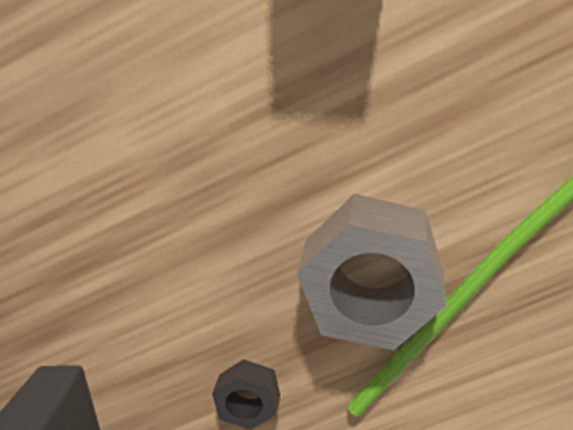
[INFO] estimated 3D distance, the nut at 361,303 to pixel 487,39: 8.8 cm
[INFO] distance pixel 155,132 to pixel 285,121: 3.8 cm
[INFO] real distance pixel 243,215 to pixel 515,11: 10.0 cm
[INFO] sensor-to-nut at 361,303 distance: 22.3 cm
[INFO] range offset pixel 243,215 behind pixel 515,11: 4.1 cm
